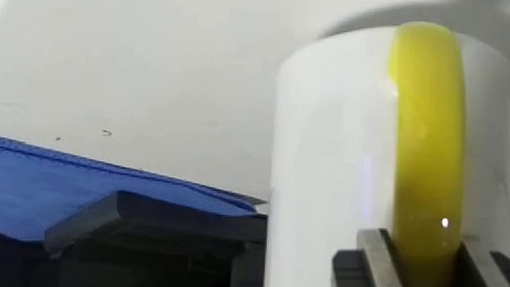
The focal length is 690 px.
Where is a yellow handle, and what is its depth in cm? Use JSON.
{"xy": [426, 64], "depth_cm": 16.7}
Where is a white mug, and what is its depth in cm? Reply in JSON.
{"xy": [336, 160], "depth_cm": 18.8}
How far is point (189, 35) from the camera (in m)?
0.25
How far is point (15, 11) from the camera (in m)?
0.24
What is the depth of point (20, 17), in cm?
24.6
